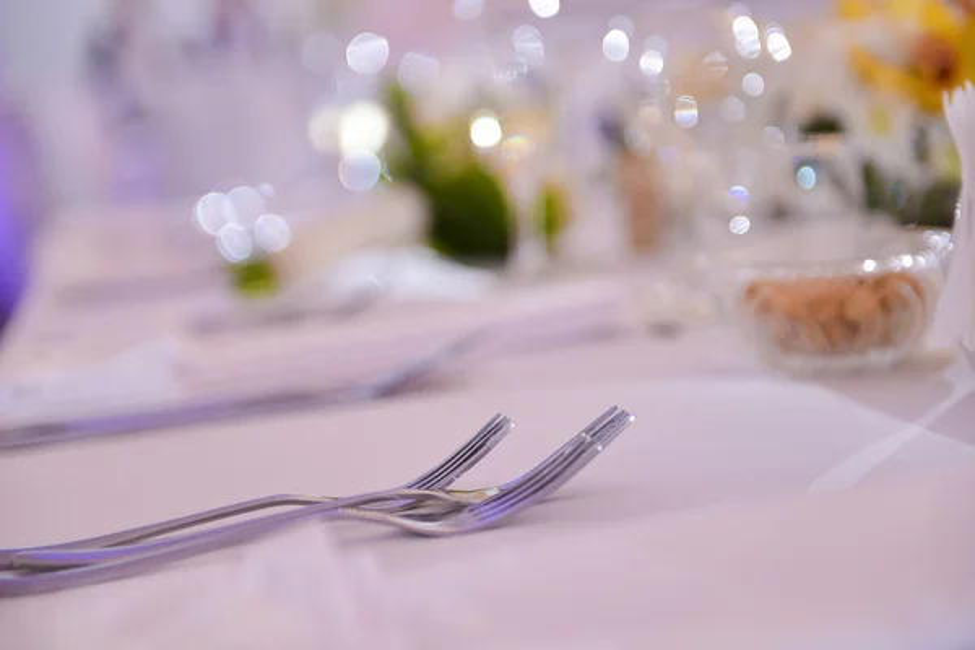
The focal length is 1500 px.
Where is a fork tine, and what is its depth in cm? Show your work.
Location: (553, 472)
Endpoints: (480, 519), (632, 418)
Span in the image = √((632 − 480)² + (519 − 418)²) = 182 px
True span ≈ 4.5 cm
Distance from the camera = focal length × true span / span in the image = 1500 × 4.5 / 182 = 37.1 cm
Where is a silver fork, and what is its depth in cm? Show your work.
Location: (333, 504)
Endpoints: (12, 567), (616, 416)
Span in the image = √((616 − 12)² + (567 − 416)²) = 623 px
True span ≈ 14.5 cm
Distance from the camera = focal length × true span / span in the image = 1500 × 14.5 / 623 = 34.9 cm
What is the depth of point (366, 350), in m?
0.541
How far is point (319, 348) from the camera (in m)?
0.534
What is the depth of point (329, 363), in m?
0.532
